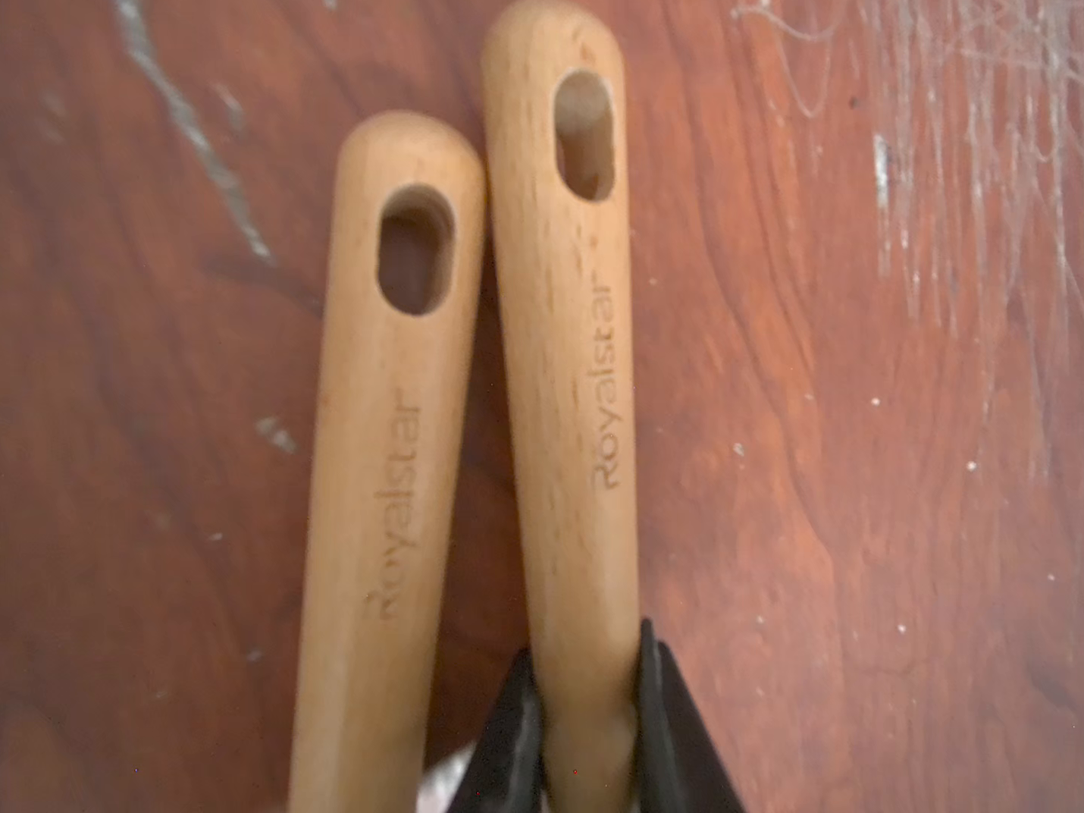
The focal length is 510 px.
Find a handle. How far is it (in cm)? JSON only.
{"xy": [409, 170], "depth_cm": 6.9}
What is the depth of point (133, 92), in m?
0.074
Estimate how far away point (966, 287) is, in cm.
14.1
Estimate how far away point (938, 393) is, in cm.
13.8
